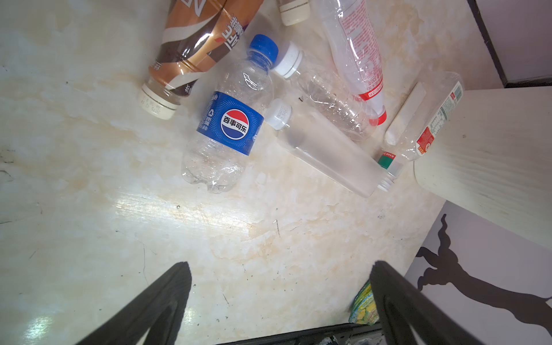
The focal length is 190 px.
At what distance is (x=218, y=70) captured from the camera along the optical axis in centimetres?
21.5

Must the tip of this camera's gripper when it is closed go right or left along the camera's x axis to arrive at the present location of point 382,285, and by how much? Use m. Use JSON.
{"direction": "right", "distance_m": 0.047}

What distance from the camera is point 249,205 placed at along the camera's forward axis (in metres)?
0.283

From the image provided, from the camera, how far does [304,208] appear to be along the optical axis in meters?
0.332

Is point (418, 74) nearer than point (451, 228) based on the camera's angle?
Yes

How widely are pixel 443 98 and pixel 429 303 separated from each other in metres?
0.350

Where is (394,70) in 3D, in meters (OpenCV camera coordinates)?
(0.193, -0.149, 0.325)

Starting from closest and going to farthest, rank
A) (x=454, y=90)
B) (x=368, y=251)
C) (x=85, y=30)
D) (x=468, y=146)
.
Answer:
(x=85, y=30), (x=454, y=90), (x=468, y=146), (x=368, y=251)

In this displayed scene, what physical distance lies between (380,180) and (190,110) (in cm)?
28.4

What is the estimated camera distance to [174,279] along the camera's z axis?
0.268 ft

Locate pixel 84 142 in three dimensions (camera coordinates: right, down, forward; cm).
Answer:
(-18.6, -2.0, 18.4)

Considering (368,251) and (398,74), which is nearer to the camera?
(398,74)

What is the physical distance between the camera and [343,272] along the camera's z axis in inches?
17.45

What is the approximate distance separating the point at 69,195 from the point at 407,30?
491mm

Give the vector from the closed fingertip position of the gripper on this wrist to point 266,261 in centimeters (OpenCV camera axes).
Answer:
(-2.1, 10.4, 23.7)

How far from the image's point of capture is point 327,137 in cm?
24.1

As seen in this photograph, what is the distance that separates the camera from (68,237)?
0.201 metres

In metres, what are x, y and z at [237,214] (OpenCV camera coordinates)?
(-0.061, 0.068, 0.279)

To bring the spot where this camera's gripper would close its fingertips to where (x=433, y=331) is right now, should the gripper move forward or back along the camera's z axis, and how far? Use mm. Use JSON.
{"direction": "back", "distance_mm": 35}

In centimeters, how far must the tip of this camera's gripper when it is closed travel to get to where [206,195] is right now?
18.3

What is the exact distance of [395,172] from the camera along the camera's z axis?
0.340 meters

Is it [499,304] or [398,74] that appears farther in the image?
[499,304]

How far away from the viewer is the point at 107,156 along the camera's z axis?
195 mm

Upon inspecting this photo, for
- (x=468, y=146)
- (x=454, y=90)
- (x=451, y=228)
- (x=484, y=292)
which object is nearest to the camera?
(x=454, y=90)

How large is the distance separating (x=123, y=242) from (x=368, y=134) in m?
0.387

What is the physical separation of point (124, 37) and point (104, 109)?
64 millimetres

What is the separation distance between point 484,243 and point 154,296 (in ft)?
2.537
